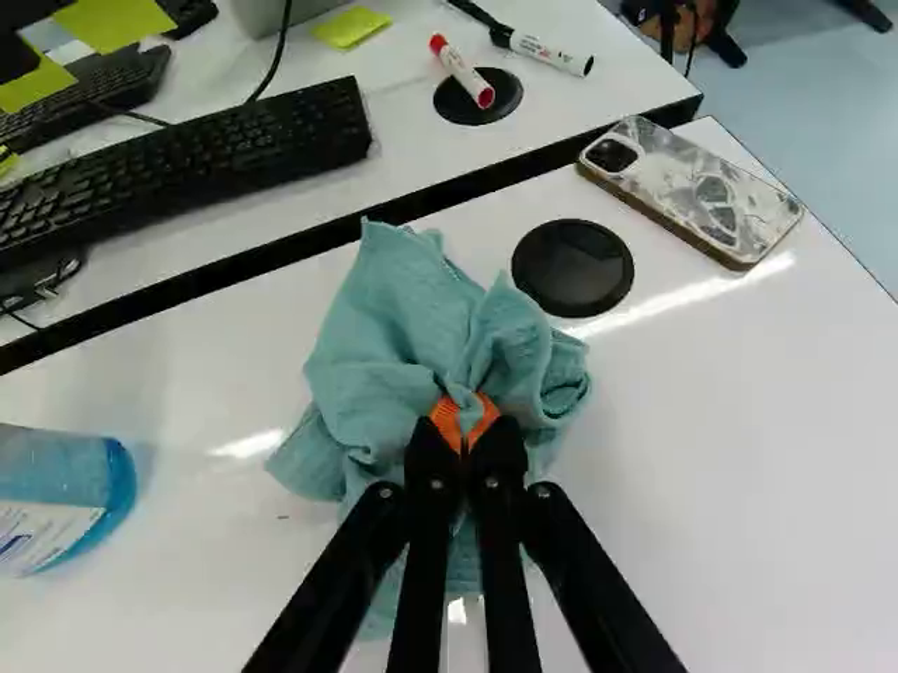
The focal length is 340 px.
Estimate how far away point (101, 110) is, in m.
0.386
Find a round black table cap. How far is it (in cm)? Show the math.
Location: (571, 267)
Endpoints: (511, 268), (633, 268)
Size in the image = 633 - 511 = 122 px
Real size ≈ 8.9 cm
Depth = focal length · real size / size in the image = 340 · 8.9 / 122 = 24.8 cm
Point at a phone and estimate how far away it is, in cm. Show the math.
Location: (691, 188)
Endpoints: (591, 143), (781, 240)
Size in the image = √((781 - 591)² + (240 - 143)²) = 213 px
Real size ≈ 16.2 cm
Depth = focal length · real size / size in the image = 340 · 16.2 / 213 = 25.9 cm
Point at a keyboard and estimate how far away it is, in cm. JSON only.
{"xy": [184, 159], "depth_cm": 30.0}
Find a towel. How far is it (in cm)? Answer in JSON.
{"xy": [386, 321], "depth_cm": 16.5}
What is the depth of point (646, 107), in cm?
30.8
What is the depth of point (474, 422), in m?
0.136
